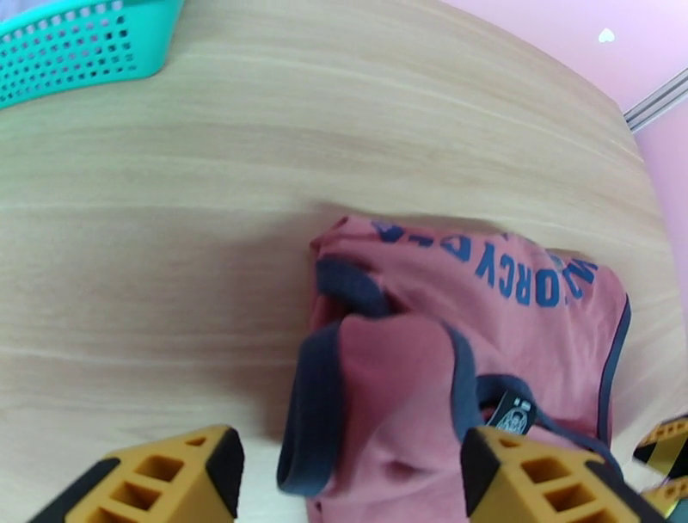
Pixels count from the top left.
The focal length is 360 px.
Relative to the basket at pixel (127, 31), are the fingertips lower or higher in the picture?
Lower.
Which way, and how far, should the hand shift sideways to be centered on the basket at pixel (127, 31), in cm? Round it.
13 centimetres left.
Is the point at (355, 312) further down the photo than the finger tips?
No.
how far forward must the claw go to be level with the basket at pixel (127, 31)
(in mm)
131 millimetres.
